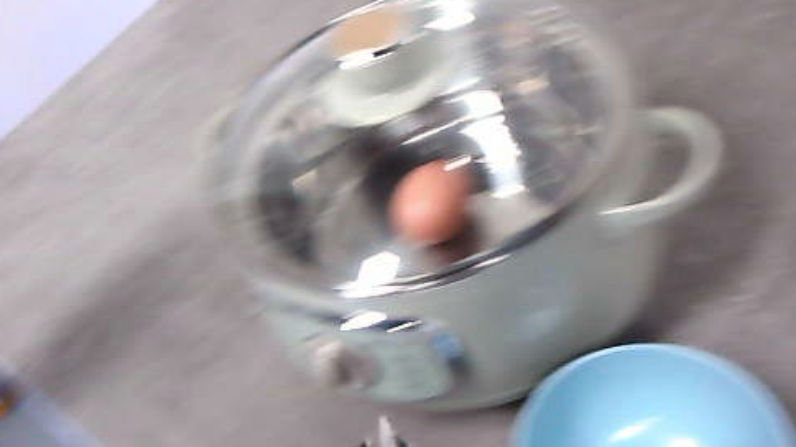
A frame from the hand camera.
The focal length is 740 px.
Width-wise, the brown egg near (428,202) comes in at two inches.
The camera sees the brown egg near (428,202) at a depth of seventeen inches.
